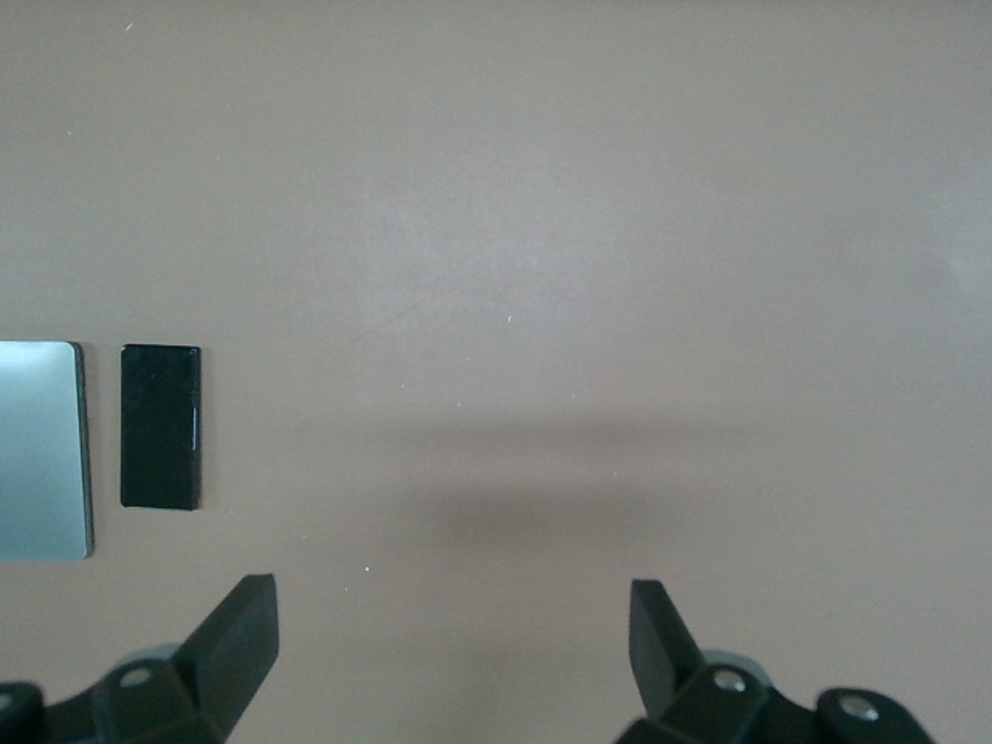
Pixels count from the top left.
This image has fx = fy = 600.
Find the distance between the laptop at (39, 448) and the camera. 56.8 centimeters
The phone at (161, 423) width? 7.6 centimeters
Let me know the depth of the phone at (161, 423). 56.7 centimeters
